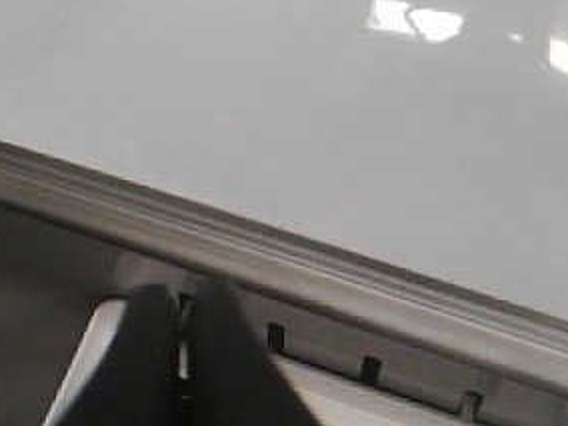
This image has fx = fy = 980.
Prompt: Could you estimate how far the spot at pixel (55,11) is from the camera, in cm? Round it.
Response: Seen from the camera, the spot at pixel (55,11) lies at a depth of 29 cm.

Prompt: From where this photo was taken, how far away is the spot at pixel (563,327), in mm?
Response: Relative to the camera, the spot at pixel (563,327) sits at a depth of 276 mm.

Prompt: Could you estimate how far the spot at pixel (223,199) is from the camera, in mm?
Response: From the lens, the spot at pixel (223,199) is about 289 mm away.

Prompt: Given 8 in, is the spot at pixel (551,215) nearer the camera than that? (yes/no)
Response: no

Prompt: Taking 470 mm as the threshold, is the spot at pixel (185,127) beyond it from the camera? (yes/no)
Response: no

